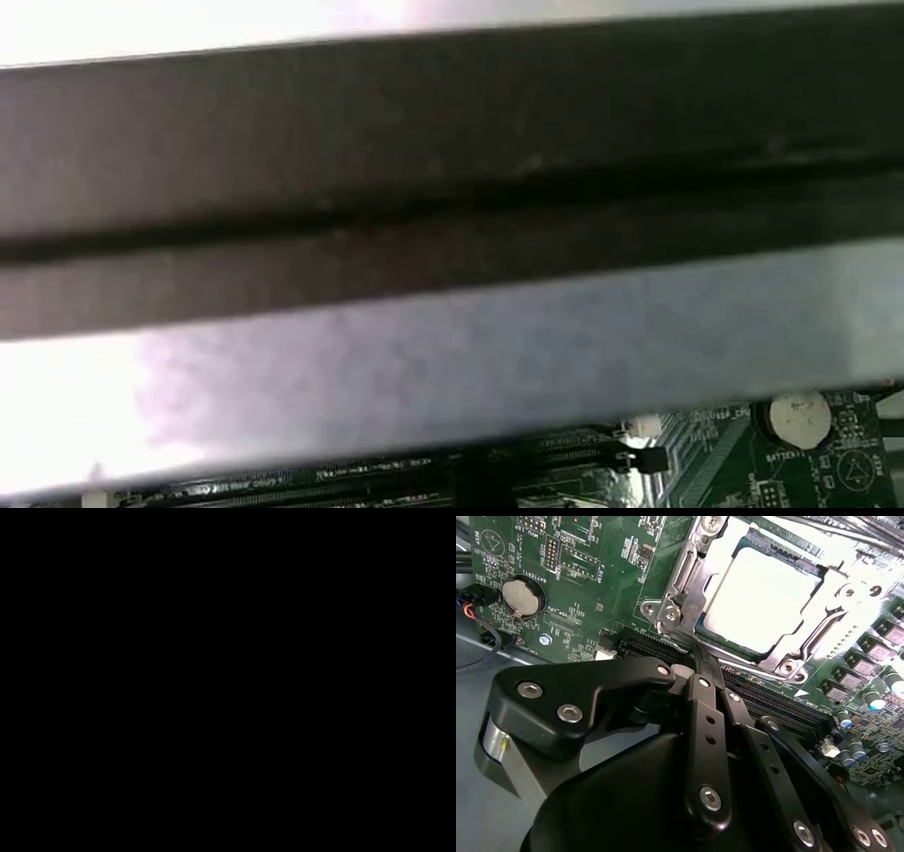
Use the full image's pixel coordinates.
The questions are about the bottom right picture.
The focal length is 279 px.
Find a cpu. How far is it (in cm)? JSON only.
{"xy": [764, 596], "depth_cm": 13.0}
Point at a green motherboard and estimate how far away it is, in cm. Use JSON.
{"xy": [590, 565], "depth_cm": 14.0}
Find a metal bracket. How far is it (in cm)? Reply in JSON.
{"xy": [680, 594], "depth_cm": 13.8}
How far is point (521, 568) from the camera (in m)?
0.146
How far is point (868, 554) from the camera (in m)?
0.120
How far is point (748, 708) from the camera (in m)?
0.176
